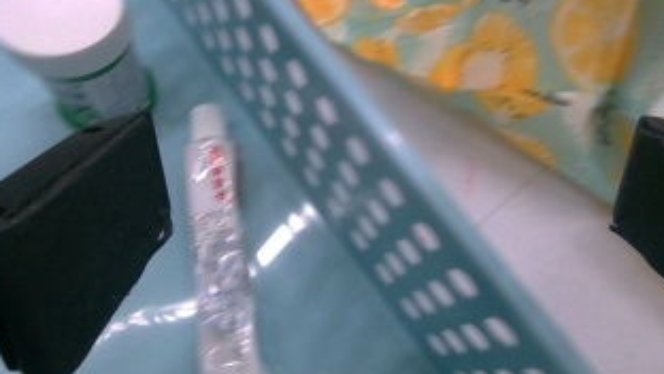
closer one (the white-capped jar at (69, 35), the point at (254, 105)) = white-capped jar at (69, 35)
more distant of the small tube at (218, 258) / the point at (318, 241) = point at (318, 241)
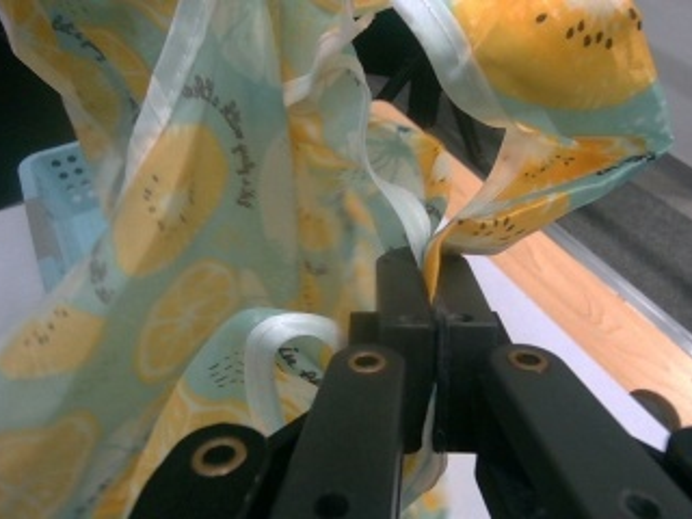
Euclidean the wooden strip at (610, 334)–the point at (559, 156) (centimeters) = 43.8
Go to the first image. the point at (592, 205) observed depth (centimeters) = 20.3
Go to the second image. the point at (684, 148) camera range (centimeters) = 142.2
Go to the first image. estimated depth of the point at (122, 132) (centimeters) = 7.5
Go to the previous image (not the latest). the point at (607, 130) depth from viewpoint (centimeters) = 18.5
